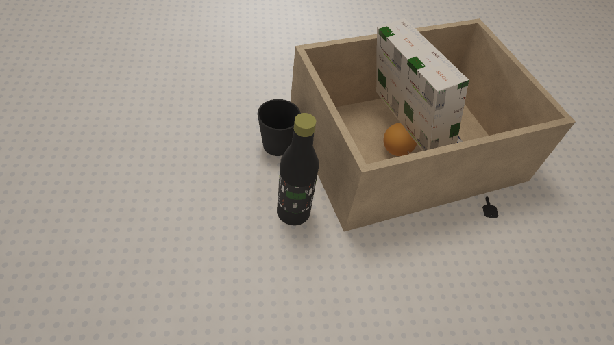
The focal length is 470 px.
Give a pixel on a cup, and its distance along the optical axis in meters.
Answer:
(277, 119), 0.905 meters

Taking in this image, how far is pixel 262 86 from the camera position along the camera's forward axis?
3.340 ft

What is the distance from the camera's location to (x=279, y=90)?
3.334 feet

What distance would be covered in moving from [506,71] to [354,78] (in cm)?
29.1

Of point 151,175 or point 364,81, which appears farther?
point 364,81

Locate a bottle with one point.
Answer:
(298, 173)

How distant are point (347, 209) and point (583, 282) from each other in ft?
1.396

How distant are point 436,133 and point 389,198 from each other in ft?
0.451

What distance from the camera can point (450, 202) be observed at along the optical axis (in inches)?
34.31

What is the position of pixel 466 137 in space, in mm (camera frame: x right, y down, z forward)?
(334, -72, 976)

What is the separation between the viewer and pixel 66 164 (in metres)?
0.844

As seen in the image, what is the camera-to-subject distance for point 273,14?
3.890 ft

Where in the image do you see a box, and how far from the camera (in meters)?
[419,85], 0.765 meters

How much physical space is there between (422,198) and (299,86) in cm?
30.3

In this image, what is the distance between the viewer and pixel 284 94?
3.308 feet

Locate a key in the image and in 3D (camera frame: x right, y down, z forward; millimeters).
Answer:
(490,209), at (341, 69, 867)

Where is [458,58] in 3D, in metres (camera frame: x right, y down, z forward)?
(0.327, -0.247, 1.010)

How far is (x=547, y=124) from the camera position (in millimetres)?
778

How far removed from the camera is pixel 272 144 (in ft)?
2.848

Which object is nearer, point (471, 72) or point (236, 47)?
point (471, 72)

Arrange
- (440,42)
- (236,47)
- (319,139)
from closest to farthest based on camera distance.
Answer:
1. (319,139)
2. (440,42)
3. (236,47)
